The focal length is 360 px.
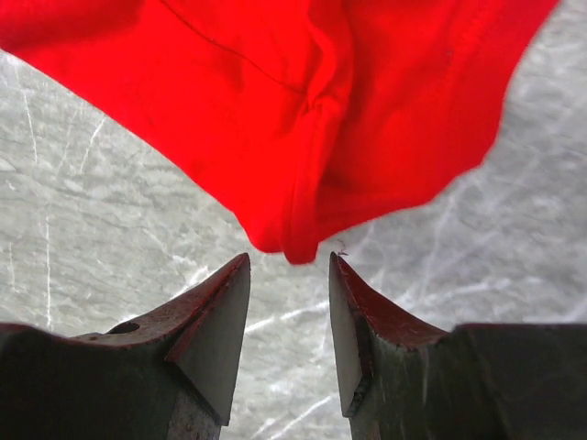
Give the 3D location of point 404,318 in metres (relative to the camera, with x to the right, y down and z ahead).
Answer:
(0.024, 0.023, 0.084)

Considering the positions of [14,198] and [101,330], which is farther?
[101,330]

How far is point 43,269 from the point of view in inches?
8.47

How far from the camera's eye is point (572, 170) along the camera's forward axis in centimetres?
15.7

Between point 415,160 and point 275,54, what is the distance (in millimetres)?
73

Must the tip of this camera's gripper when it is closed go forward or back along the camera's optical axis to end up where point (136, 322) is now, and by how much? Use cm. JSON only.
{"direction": "back", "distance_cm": 6.8}

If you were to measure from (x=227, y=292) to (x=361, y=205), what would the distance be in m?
0.078

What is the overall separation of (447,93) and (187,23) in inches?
4.19

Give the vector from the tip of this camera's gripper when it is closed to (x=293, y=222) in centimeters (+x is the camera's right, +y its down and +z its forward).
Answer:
(0.2, -1.7, 0.4)

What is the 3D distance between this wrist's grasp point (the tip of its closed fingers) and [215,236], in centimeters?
5.9

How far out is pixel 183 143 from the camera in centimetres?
16.3

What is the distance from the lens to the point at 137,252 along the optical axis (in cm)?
20.2

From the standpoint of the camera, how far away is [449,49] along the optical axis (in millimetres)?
137

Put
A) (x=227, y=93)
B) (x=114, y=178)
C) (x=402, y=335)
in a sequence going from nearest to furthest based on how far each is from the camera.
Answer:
(x=402, y=335) → (x=227, y=93) → (x=114, y=178)

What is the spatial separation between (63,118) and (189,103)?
6.8cm

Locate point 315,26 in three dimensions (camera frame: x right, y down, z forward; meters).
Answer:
(0.006, -0.070, 0.131)

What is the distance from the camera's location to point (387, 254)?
18.7cm

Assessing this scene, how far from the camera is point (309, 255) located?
164 mm

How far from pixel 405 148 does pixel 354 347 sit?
102 millimetres

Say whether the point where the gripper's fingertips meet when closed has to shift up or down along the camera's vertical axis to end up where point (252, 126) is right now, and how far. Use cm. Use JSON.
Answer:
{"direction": "up", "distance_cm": 5.8}

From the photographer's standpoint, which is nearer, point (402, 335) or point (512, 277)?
point (402, 335)

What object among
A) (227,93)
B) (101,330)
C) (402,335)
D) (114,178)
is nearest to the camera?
(402,335)

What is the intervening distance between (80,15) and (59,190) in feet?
0.299

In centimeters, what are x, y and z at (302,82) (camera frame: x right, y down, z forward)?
(0.1, -5.4, 14.4)

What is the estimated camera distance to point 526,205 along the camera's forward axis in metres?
0.167

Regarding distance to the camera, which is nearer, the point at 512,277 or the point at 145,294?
the point at 512,277

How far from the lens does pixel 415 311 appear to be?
202 mm
